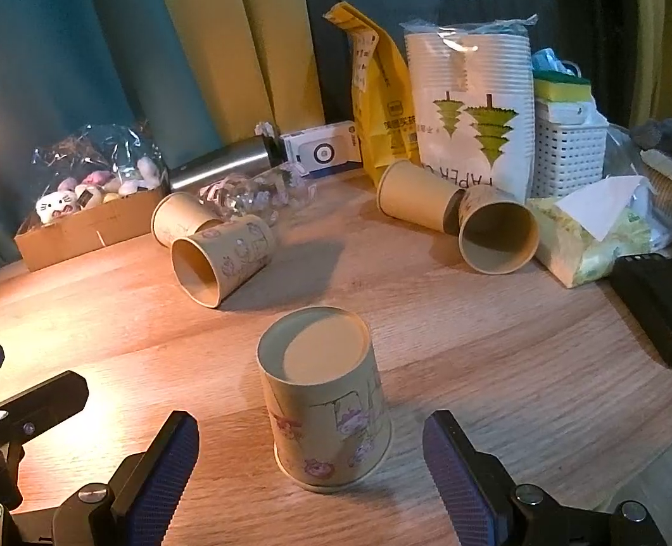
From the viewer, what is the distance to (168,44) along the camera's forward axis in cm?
43.4

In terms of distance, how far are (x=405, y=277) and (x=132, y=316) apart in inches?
10.71

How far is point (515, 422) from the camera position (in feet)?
0.698

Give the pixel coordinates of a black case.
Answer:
(664, 309)

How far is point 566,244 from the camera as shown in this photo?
0.302 meters

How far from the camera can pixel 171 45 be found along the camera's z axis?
1.433ft

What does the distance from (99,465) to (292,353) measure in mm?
174

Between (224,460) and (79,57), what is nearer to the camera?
(224,460)

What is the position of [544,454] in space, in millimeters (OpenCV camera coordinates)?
(126, 104, 189)

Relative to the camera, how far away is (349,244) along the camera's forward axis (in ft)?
1.367

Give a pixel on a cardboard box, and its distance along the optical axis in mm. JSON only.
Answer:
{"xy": [87, 227], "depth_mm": 483}

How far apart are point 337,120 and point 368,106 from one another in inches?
6.41

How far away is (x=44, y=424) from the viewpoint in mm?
110

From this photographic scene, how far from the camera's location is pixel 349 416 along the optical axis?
0.557 feet

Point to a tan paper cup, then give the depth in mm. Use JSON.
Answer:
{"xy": [326, 396], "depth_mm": 161}

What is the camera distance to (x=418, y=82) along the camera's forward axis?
392mm

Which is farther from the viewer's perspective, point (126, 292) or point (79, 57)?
point (79, 57)

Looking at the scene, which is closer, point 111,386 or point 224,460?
point 224,460

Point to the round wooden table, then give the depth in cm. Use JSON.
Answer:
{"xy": [506, 358], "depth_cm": 25.7}

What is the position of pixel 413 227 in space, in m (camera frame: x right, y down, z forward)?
(0.087, -0.052, 0.431)

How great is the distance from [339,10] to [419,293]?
33.8 cm
